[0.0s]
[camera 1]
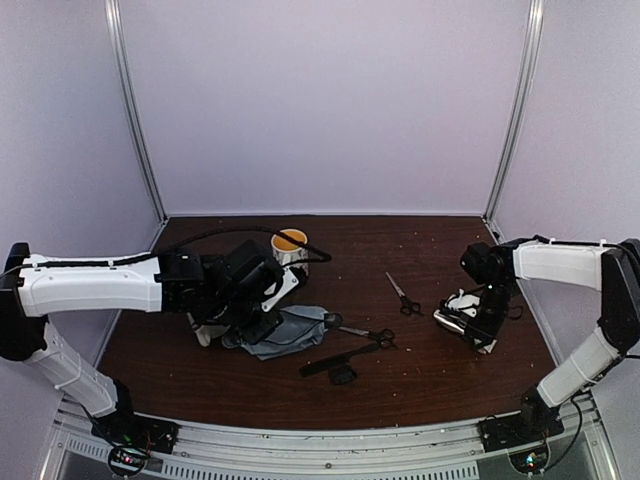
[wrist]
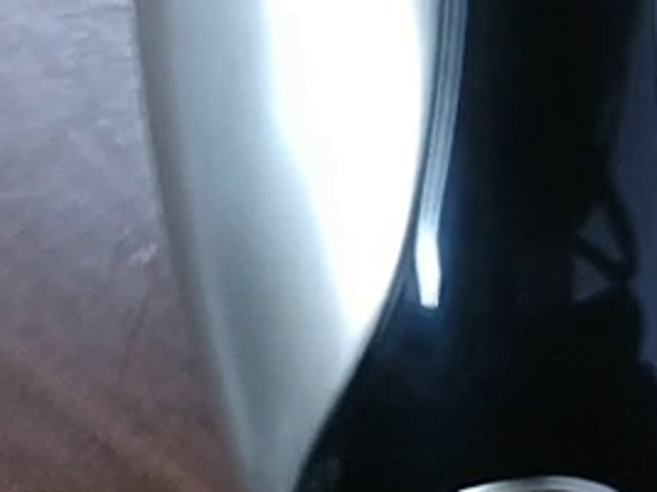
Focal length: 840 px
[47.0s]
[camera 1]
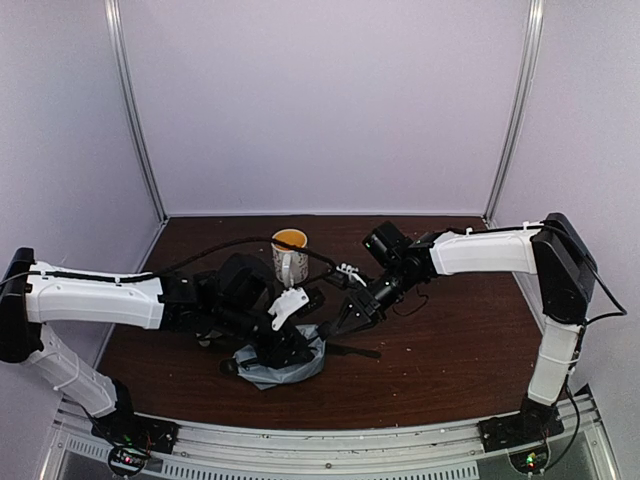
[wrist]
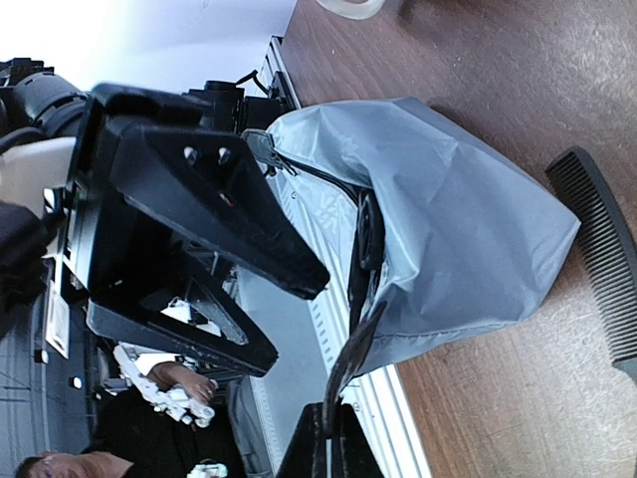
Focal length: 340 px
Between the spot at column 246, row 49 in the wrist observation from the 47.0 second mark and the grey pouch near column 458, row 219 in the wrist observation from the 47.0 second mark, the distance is 62.7 cm.
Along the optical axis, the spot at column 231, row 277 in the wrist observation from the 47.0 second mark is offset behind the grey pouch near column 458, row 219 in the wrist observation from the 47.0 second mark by 72.4 cm.
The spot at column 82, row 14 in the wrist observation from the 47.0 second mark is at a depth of 39.9 cm.
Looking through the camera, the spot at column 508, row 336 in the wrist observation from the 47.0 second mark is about 17.1 cm away.
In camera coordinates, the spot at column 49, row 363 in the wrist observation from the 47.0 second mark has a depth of 238.8 cm.
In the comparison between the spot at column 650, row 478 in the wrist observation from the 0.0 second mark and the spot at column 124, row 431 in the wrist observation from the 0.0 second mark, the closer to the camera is the spot at column 650, row 478 in the wrist observation from the 0.0 second mark.
